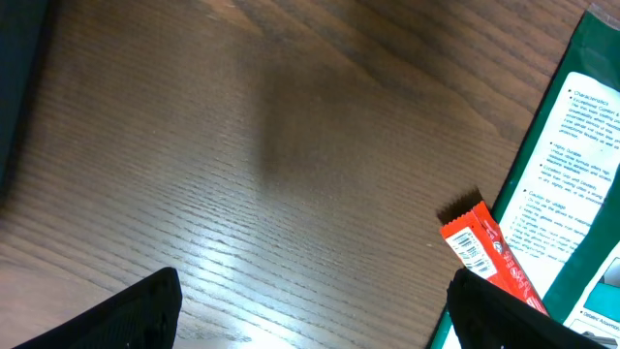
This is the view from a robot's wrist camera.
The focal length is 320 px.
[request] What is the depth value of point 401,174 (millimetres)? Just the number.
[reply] 200
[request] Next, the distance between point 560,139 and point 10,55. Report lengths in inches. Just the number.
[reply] 12.5
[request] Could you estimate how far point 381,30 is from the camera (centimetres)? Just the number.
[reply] 19.0
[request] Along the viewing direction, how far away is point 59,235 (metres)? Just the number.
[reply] 0.192
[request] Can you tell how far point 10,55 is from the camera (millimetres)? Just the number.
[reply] 164
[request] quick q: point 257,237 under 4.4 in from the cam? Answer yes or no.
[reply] no
